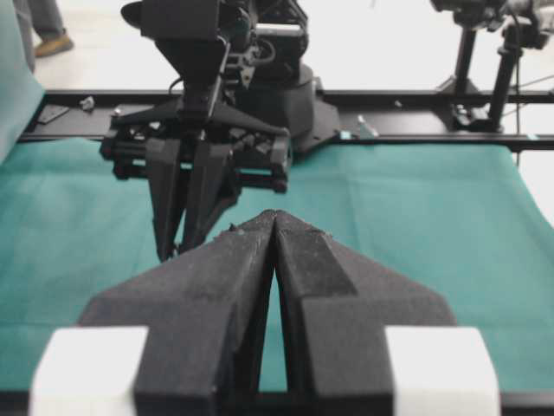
Prompt: Along the viewing direction, how far away is pixel (486, 308)?
Response: 477 mm.

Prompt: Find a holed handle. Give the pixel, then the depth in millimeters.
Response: This image doesn't seem to have a holed handle in it.

